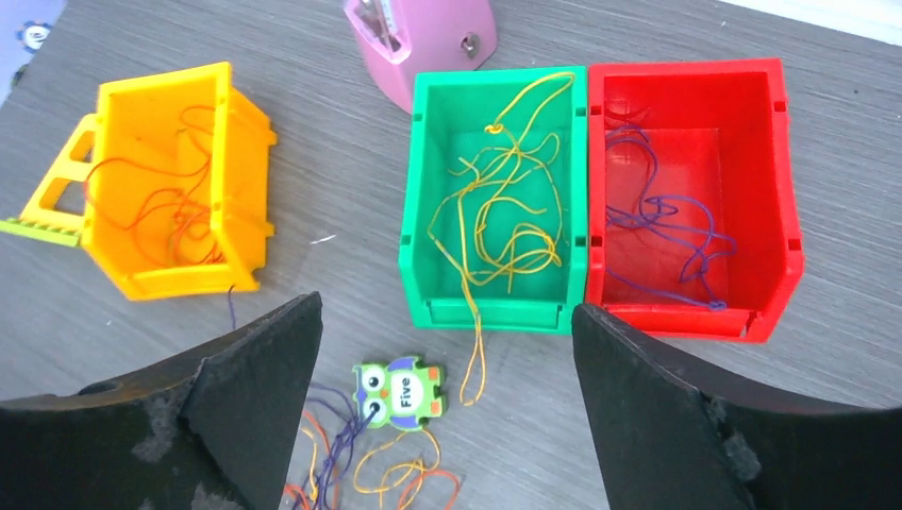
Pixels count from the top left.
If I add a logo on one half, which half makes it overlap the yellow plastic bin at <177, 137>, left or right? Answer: left
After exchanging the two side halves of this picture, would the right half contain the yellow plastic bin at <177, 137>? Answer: yes
